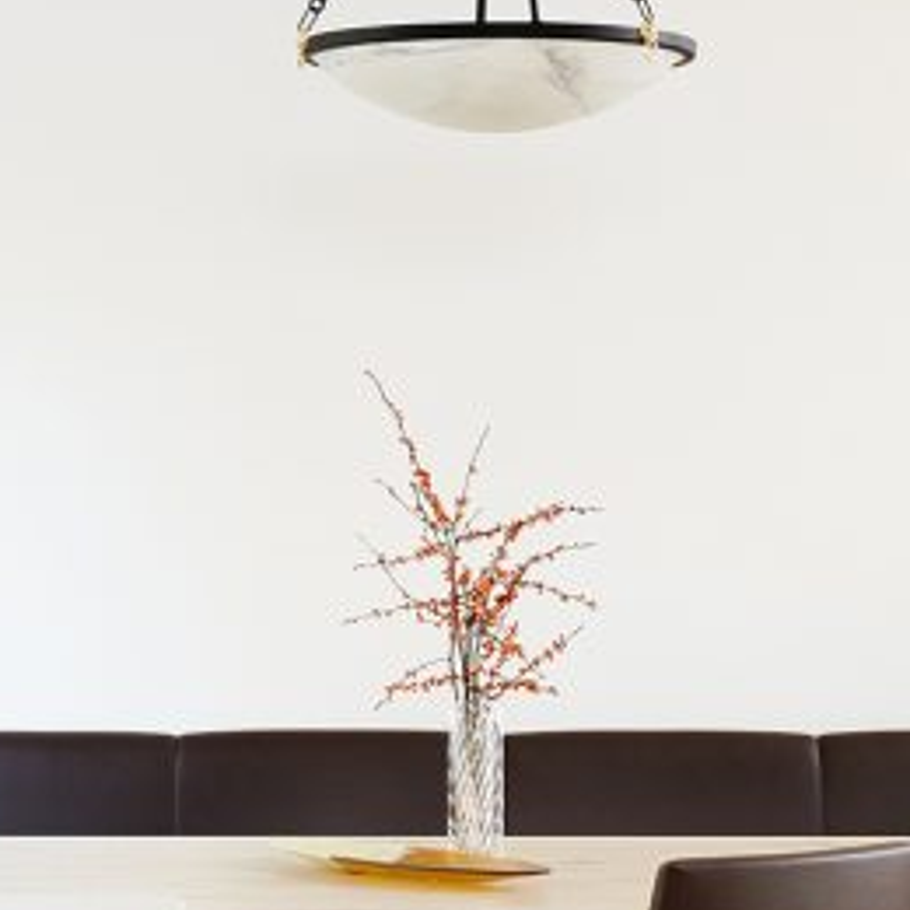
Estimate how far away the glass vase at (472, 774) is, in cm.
443.8
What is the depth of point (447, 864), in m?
4.344
